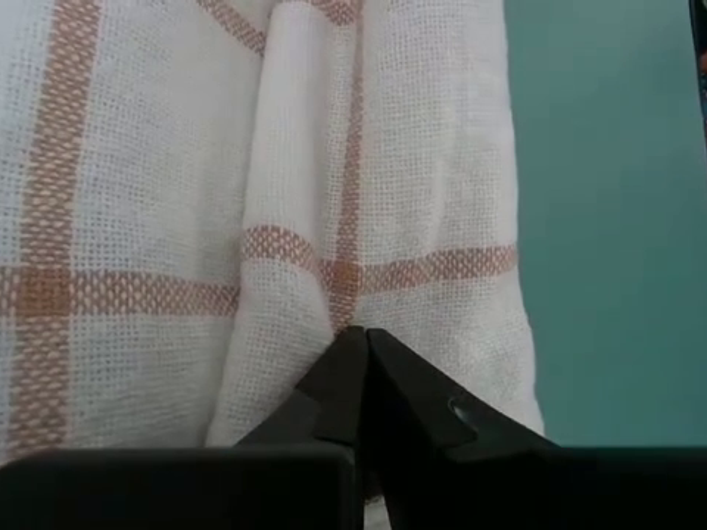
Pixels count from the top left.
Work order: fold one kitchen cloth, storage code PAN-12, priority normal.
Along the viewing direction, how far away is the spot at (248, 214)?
4.0 inches
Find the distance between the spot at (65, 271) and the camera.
3.2 inches
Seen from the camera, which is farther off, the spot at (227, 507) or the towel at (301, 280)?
the towel at (301, 280)
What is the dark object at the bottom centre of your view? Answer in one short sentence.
It looks like the black jaws of my own gripper.
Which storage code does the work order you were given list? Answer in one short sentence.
The work order lists storage code PAN-12.
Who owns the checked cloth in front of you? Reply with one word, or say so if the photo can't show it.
Unknown
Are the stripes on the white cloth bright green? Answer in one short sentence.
No, the stripes on the white cloth are a reddish brown.
